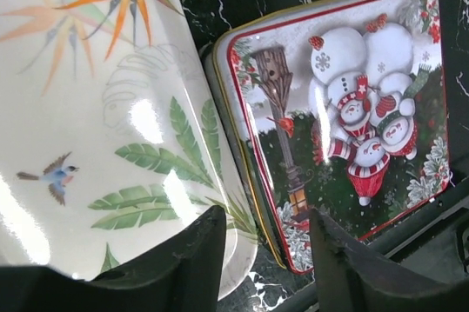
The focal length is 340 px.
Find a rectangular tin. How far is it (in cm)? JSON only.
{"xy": [327, 86], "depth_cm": 21.7}
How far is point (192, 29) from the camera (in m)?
0.236
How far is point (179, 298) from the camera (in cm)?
7.7
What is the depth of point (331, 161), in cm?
23.1
